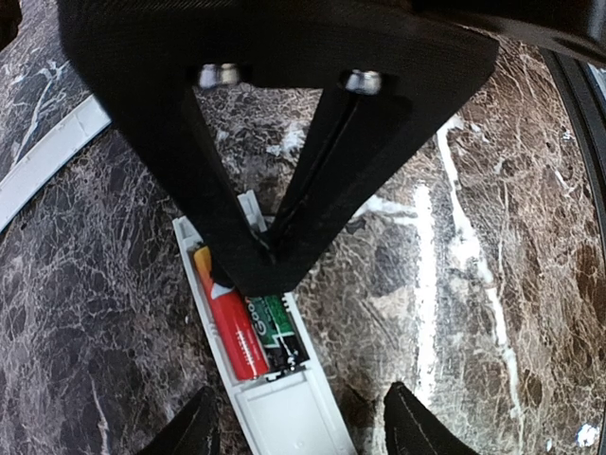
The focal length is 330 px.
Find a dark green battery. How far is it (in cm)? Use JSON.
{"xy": [275, 327], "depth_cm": 9.2}
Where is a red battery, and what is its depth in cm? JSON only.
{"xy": [237, 332], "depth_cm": 9.1}
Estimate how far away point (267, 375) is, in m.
0.088
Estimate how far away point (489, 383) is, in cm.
10.4
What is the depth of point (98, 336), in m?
0.111
